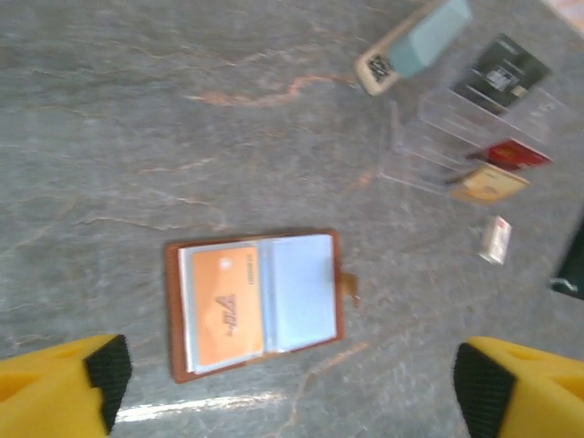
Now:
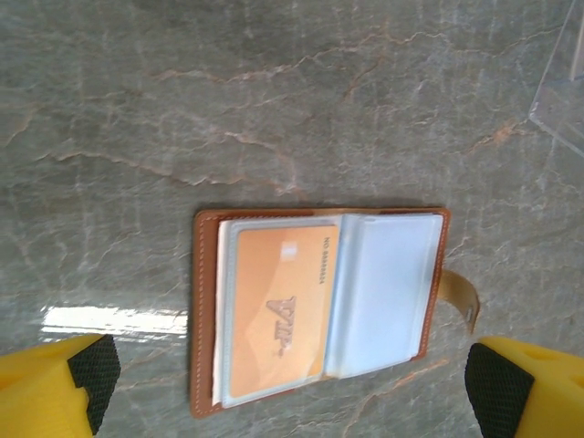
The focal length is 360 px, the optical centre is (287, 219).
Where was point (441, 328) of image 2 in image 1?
[355, 319]
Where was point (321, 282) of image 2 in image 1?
[250, 283]
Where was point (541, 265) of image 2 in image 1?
[426, 266]
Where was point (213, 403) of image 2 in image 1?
[188, 371]
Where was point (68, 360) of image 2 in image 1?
on the gripper
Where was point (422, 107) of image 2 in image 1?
[301, 169]
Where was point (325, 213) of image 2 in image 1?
[246, 239]
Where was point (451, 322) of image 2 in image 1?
[362, 314]
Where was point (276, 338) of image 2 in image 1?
[225, 323]
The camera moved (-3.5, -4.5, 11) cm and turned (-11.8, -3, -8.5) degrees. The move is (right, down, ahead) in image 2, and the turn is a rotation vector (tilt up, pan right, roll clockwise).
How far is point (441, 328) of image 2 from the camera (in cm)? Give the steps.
Same point in image 1: (355, 319)
Lens distortion: small
Without the rotation = (355, 319) rotated by (11.8, 3, 8.5) degrees = (362, 253)
Disparity in x = 362 − 441 = -79 px
Pixels from centre = 362 − 287 = 75 px
Depth = (focal length × move right − pixels from centre × move ahead) / disparity = (360 × (-3.5) − 75 × 11) / (-79) = (-1260 − 825) / (-79) = -2085 / (-79) = 26.4 cm
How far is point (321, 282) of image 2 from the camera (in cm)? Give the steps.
Same point in image 1: (250, 283)
Lens distortion: small
Without the rotation = (250, 283) rotated by (11.8, 3, 8.5) degrees = (266, 204)
Disparity in y = 204 − 282 = -78 px
Pixels from centre = 204 − 219 = -15 px
Depth = (focal length × move down − pixels from centre × move ahead) / disparity = (360 × (-4.5) − (-15) × 11) / (-78) = (-1620 − (-165)) / (-78) = -1455 / (-78) = 18.7 cm
